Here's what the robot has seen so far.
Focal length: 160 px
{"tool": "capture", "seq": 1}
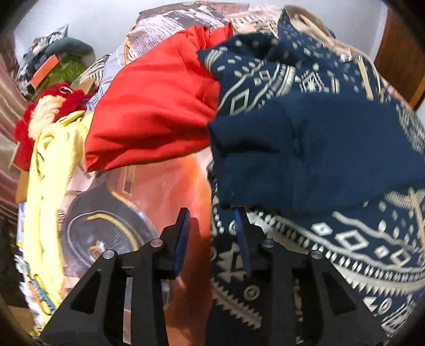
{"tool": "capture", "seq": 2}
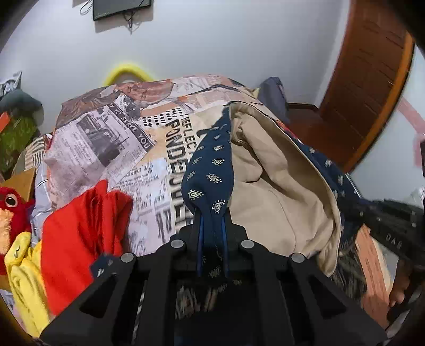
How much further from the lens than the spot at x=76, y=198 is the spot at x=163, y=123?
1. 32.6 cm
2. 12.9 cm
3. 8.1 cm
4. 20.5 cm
4. 20.5 cm
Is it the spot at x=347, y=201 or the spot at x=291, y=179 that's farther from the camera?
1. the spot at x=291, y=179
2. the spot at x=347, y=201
1. the spot at x=291, y=179
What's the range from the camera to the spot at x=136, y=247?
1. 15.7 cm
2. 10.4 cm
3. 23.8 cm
3. 23.8 cm
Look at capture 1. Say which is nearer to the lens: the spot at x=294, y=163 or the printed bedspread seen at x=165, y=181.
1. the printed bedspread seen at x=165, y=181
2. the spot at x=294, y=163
2. the spot at x=294, y=163
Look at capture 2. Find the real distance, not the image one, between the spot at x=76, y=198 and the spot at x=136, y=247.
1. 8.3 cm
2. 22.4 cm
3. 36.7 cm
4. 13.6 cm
4. 13.6 cm
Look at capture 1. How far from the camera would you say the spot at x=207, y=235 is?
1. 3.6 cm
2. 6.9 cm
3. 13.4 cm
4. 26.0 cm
3. 13.4 cm
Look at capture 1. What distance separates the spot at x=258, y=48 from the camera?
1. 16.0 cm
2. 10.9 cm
1. 16.0 cm
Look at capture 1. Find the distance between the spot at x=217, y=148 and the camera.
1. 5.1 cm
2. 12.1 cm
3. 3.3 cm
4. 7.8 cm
2. 12.1 cm
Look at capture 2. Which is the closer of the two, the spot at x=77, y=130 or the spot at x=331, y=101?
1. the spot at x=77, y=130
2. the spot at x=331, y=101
1. the spot at x=77, y=130
